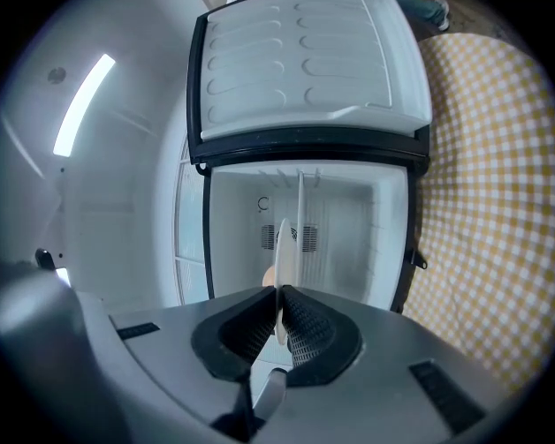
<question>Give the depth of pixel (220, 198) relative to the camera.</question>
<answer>Approximately 30.5 cm.</answer>
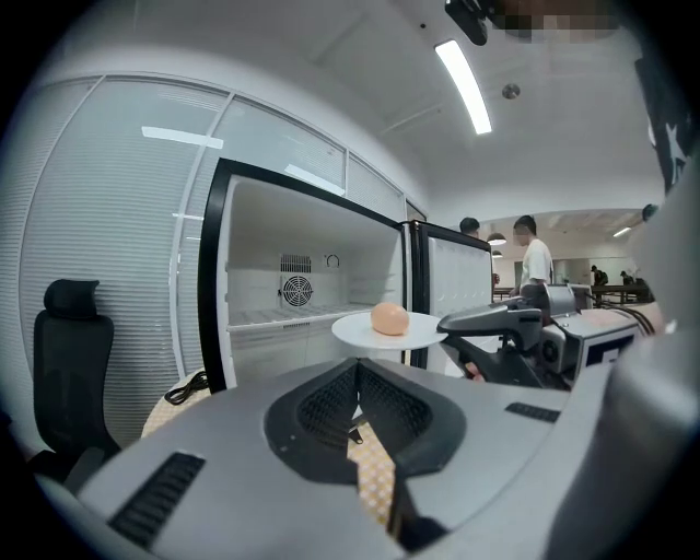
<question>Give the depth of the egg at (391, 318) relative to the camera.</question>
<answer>Approximately 19.7 cm.</answer>
